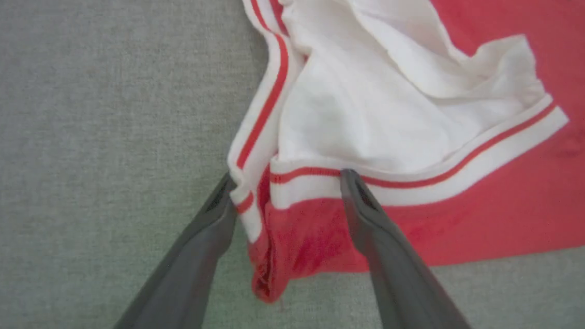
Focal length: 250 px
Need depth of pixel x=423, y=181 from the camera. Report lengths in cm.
Estimated at 12 cm.

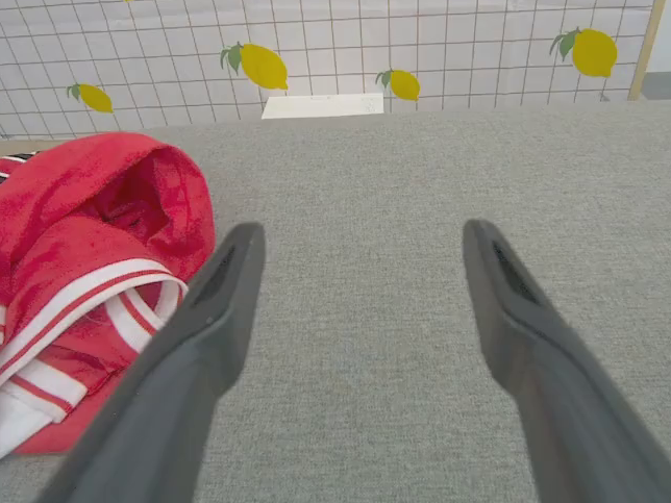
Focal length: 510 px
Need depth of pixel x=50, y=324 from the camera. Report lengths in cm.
Estimated at 23 cm.

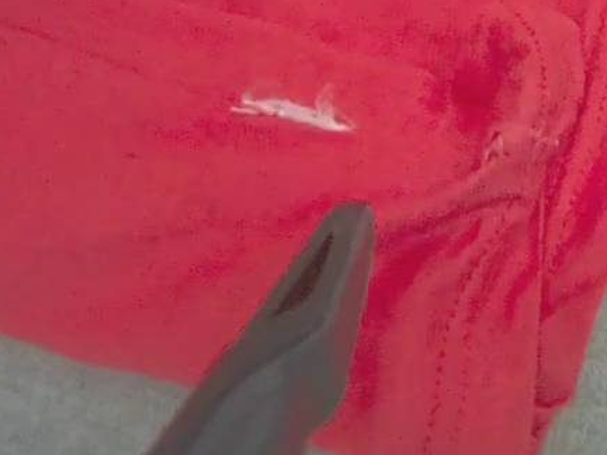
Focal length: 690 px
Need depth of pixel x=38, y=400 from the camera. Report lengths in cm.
Estimated at 16 cm.

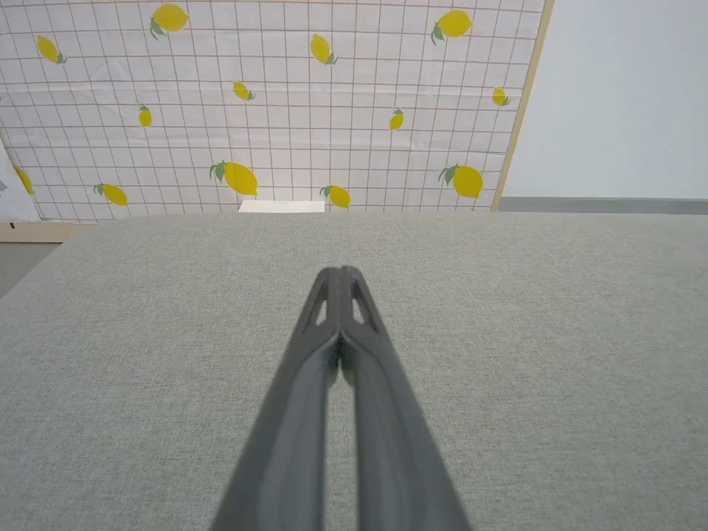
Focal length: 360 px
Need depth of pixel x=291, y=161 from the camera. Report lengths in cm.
Estimated at 83 cm.

